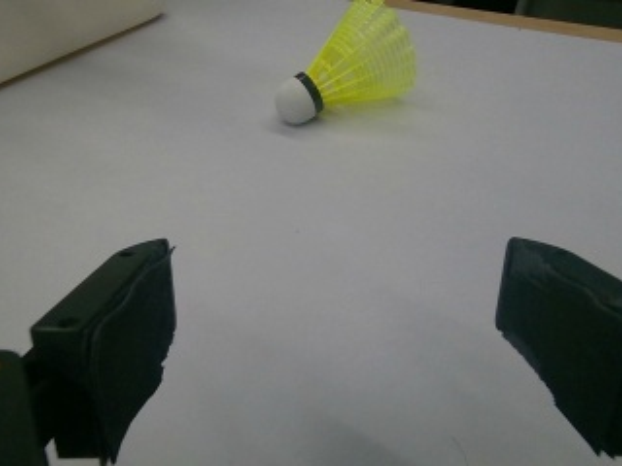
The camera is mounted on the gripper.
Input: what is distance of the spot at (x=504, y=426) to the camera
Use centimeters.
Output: about 13.3 centimeters
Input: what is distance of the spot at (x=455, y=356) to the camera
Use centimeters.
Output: about 15.0 centimeters
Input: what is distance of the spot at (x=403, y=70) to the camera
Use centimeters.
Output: about 25.4 centimeters
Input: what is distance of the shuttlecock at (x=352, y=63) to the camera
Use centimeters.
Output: about 24.7 centimeters
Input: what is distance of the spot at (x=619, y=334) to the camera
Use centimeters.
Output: about 6.8 centimeters
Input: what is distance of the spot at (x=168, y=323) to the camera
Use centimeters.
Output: about 9.0 centimeters
